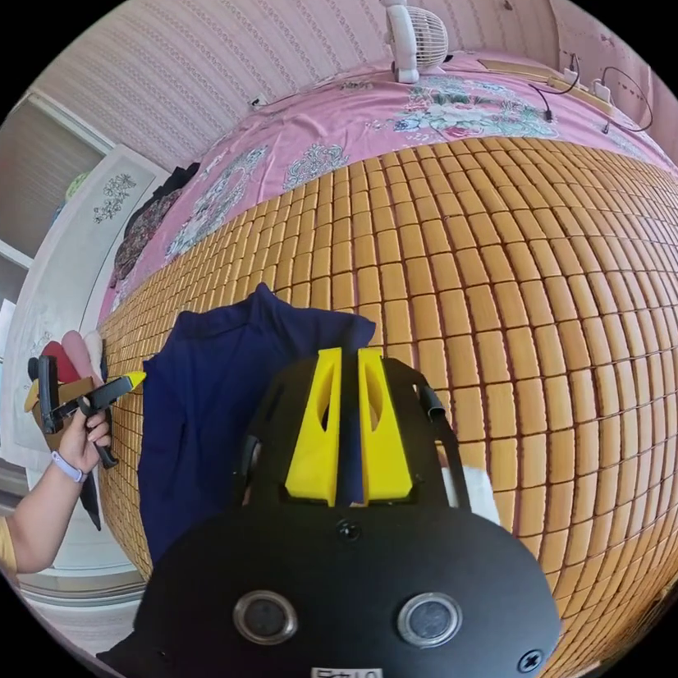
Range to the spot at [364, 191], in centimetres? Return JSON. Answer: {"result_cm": 26.9}
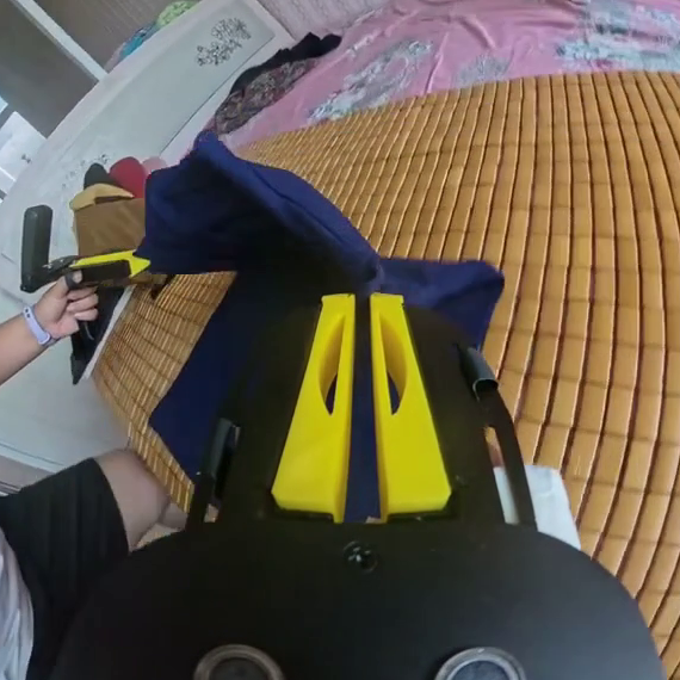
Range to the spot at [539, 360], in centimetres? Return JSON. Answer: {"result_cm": 28.0}
